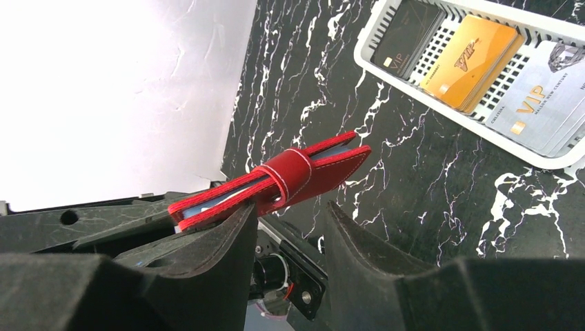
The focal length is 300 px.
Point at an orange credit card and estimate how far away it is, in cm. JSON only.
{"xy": [484, 41], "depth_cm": 30.2}
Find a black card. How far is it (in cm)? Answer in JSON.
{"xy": [417, 15], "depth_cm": 36.1}
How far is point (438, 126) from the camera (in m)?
0.358
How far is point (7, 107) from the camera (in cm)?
47.6
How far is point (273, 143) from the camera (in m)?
0.598
